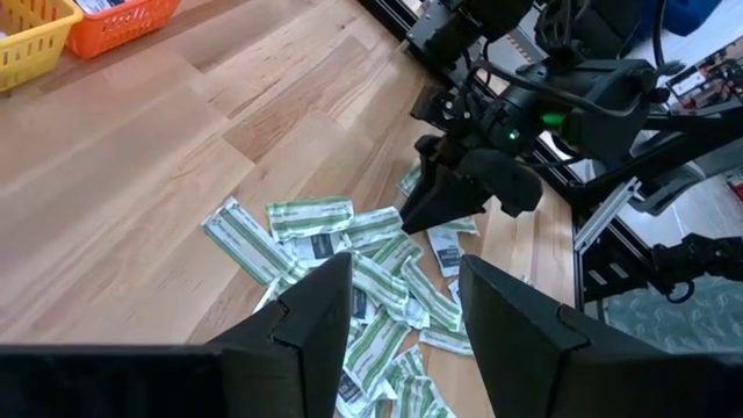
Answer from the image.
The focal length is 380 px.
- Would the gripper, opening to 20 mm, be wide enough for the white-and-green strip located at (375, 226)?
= no
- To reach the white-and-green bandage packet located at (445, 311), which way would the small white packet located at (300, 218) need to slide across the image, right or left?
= right
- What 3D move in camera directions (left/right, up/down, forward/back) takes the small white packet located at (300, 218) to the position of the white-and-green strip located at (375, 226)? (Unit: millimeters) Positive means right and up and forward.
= [67, -9, 45]
